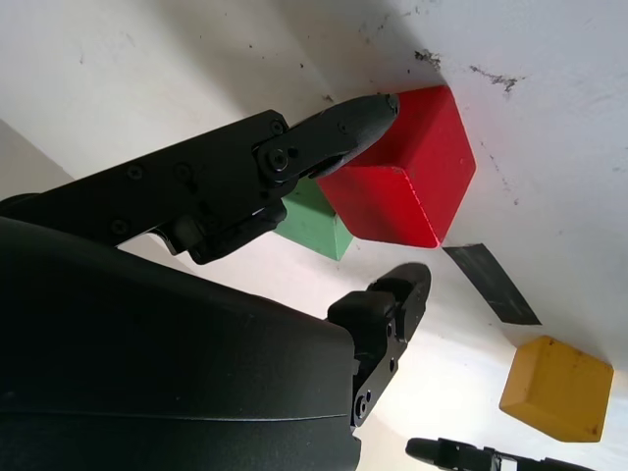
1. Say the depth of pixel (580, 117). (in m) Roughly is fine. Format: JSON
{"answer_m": 0.14}
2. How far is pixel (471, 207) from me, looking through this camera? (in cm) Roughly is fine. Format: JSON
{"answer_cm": 20}
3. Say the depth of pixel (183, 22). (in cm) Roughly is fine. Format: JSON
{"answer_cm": 20}
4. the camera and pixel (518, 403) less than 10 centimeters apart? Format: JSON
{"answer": false}
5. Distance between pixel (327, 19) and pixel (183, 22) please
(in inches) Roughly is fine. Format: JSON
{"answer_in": 4}
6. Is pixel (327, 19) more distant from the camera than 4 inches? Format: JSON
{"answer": true}
